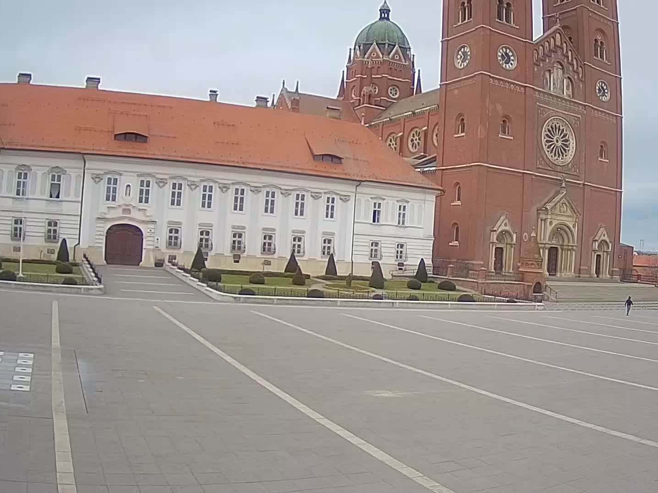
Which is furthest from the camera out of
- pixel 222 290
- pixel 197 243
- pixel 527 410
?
pixel 197 243

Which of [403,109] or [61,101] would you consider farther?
[403,109]

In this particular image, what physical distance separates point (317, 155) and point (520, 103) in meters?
17.9

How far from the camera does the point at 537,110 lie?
56682 mm

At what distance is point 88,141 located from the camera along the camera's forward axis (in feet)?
147

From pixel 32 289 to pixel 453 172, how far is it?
116 feet

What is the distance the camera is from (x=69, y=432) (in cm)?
847

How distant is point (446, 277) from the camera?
5058 cm

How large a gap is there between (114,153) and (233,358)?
32377 millimetres

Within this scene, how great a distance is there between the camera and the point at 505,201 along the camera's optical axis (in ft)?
178

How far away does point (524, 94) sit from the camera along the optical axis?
182ft

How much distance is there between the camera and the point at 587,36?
60935 mm

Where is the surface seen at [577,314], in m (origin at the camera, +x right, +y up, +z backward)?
(13.27, -3.65, -36.55)

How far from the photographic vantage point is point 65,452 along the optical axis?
7.66 metres

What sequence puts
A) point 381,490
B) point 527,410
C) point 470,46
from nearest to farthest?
point 381,490 < point 527,410 < point 470,46

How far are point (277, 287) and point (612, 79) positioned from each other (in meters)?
43.0

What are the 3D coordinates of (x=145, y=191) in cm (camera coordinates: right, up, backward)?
(-1166, 349, -4513)

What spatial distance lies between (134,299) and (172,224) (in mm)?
17774

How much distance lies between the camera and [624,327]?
98.1 feet

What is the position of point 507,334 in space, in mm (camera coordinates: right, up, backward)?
(6172, -3036, -23717)

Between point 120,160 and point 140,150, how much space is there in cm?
139

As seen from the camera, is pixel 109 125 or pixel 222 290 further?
pixel 109 125

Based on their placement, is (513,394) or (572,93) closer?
(513,394)
